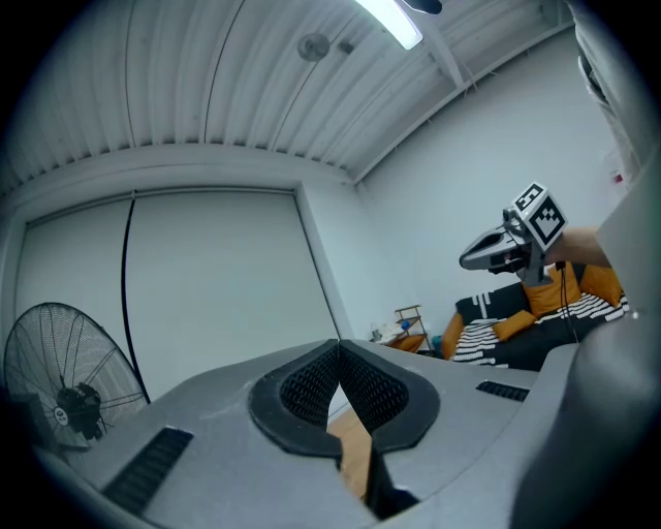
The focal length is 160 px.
- From this vantage point, how far off is the spot at pixel (348,182) (cm)? Return JSON.
- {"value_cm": 217}
- What's the straight distance from the spot at pixel (275,262) over to the spot at pixel (295,223) (cm)? Return JSON.
- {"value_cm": 55}
- How far away from the viewer does the spot at pixel (275,262) sit (cm)? Return JSON.
- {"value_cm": 141}
- Determine whether the spot at pixel (231,307) or the spot at pixel (295,223) is closer to the camera. Return JSON.
- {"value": "spot at pixel (231,307)"}
- What's the distance from my viewpoint to the spot at pixel (274,124) (cm)? Return JSON.
- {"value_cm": 119}
- How far would I have to move to get from the spot at pixel (288,198) to the spot at pixel (231,307) in a straight line (cm)? Return JSON.
- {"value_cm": 135}
- Estimate depth: the spot at pixel (288,198). Give it in cm. Return JSON.
- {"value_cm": 177}
- the depth at the spot at pixel (225,274) (cm)? Return JSON.
- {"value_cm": 113}
